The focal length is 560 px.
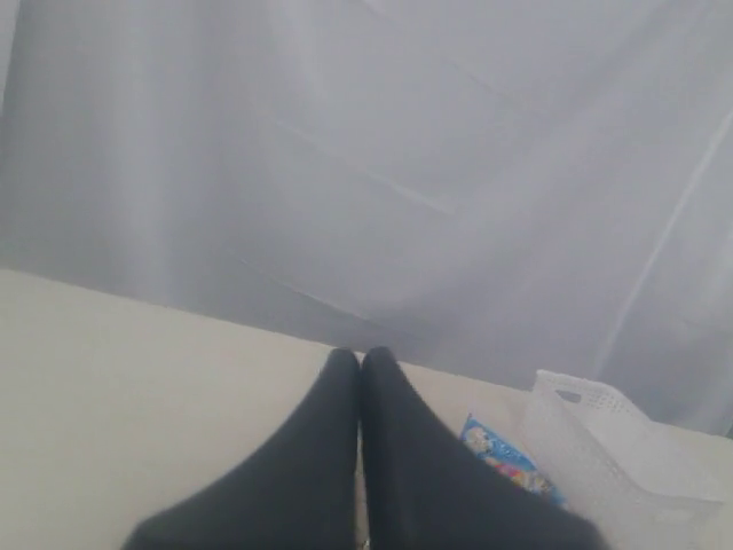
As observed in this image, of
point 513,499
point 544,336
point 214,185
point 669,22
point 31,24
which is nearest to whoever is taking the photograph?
point 513,499

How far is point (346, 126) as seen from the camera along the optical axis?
92.3 cm

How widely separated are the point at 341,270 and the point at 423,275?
0.523ft

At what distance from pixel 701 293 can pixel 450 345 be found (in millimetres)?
554

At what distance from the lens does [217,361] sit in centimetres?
64.2

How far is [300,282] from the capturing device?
100.5 cm

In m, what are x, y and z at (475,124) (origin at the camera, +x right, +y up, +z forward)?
(0.193, 0.217, 0.979)

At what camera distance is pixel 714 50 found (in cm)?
102.1

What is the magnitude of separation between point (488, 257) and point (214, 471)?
0.721m

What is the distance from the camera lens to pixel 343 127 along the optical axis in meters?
0.922

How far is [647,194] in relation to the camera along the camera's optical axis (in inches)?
43.37

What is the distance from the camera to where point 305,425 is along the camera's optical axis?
0.082 m

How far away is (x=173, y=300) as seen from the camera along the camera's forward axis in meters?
0.950

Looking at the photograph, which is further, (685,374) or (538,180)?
(685,374)

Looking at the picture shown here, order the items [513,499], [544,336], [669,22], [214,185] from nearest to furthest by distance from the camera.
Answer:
[513,499], [214,185], [669,22], [544,336]

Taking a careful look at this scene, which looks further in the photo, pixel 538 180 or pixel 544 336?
pixel 544 336

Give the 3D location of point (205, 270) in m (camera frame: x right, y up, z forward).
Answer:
(-0.266, -0.036, 0.945)

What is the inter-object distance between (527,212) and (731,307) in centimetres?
54.4

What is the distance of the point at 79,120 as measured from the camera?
80.6cm

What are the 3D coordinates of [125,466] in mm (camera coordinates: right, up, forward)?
(-190, -173, 454)

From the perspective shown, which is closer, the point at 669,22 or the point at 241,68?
the point at 241,68

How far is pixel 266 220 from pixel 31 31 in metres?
0.412

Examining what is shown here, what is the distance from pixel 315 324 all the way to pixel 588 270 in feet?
1.830
